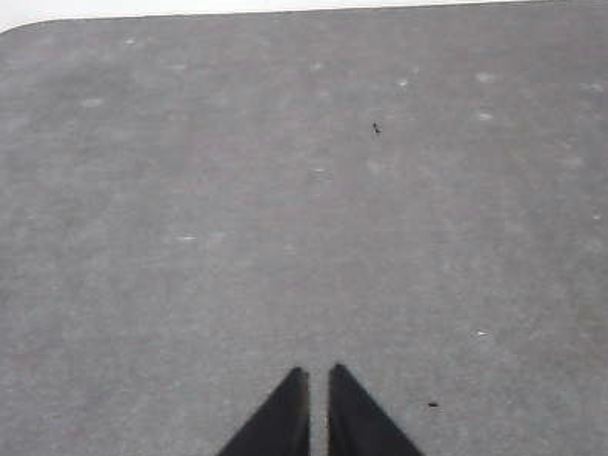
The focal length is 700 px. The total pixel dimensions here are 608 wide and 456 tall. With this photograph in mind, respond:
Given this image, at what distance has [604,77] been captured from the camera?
528mm

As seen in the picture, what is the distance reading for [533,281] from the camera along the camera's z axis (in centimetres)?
33.0

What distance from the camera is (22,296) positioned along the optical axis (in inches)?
13.41

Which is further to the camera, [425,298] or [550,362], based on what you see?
[425,298]

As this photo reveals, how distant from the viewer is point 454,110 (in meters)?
0.494

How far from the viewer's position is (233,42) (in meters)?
0.636

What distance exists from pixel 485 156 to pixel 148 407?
0.859 ft

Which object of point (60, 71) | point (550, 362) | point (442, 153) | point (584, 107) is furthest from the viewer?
point (60, 71)

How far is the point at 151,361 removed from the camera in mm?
300

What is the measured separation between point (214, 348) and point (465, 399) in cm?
10.7

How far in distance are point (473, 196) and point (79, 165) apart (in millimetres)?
247

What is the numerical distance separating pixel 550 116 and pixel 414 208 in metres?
0.155

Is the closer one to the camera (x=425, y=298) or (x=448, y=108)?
(x=425, y=298)

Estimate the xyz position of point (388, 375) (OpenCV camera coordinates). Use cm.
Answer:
(3.5, 6.0, 28.5)

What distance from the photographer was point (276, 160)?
0.442 metres

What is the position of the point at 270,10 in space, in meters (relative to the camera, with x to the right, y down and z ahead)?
(-0.034, -0.219, 0.699)

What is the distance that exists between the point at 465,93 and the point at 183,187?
0.747 feet

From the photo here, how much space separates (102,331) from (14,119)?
26.0 centimetres

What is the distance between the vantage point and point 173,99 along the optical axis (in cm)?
53.2

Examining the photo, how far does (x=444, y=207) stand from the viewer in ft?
1.275

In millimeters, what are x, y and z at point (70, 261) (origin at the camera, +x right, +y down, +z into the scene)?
(-120, 17, 362)

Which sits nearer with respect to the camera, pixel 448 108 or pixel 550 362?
pixel 550 362

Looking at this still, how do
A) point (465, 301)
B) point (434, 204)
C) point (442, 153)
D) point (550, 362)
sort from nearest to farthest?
point (550, 362), point (465, 301), point (434, 204), point (442, 153)
